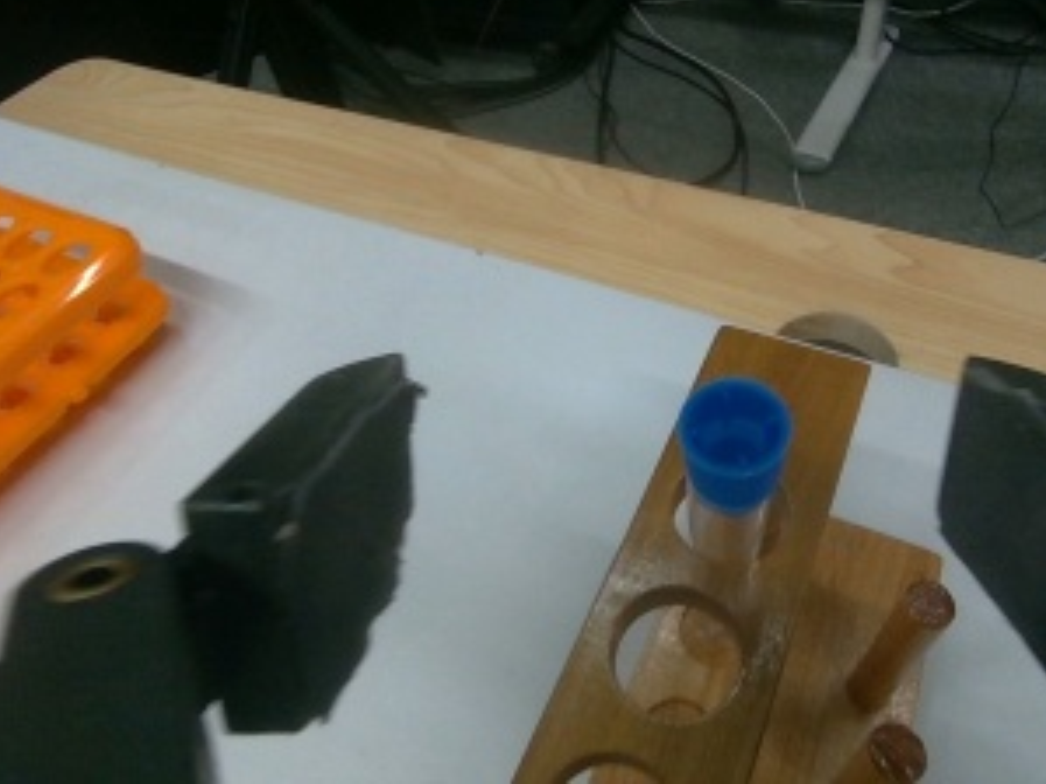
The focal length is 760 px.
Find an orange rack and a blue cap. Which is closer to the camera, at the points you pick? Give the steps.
Orange rack: pixel (12, 302), depth ≈ 26.7 cm
Blue cap: pixel (732, 418), depth ≈ 11.4 cm
Comparison: 11.4 < 26.7
Closer to the camera: blue cap
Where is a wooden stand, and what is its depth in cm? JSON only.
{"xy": [729, 708], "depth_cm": 12.4}
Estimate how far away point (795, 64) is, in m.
1.59
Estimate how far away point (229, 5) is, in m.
1.38
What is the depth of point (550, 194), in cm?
38.7
